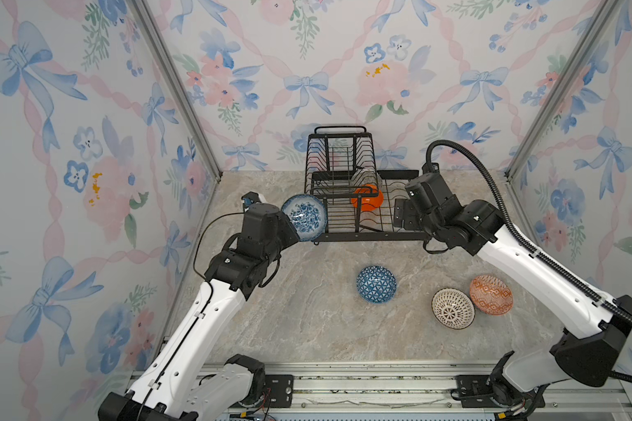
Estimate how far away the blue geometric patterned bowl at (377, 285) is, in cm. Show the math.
Physical size ≈ 11.8 cm
Endpoints: (357, 285), (397, 285)
Apparent size = 397 − 357 = 40 px
Focal length ≈ 310 px
Distance = focal length × physical size / apparent size = 310 × 11.8 / 40 = 91.5 cm
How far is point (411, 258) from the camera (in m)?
0.990
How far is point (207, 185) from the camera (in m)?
1.219
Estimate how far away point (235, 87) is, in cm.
97.8
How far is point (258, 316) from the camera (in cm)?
87.6
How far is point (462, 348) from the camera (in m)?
0.823
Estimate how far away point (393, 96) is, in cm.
101.5
